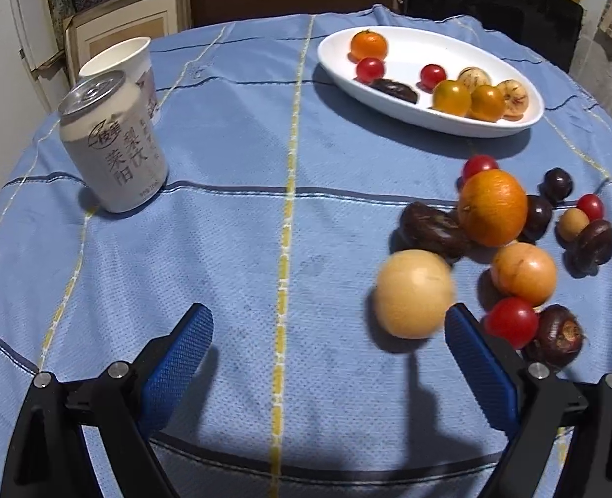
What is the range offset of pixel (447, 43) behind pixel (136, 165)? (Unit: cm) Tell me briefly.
It's 14.5 cm farther away.
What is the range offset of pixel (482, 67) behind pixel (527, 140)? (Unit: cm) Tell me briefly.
It's 6.0 cm farther away.
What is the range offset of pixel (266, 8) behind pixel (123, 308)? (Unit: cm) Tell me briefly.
It's 76.3 cm farther away.
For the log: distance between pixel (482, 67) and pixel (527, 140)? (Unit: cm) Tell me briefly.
14.1 cm
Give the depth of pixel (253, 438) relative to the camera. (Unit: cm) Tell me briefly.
I'd say 12.2 cm.
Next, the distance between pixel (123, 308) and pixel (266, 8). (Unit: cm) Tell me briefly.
My estimate is 123.9 cm.
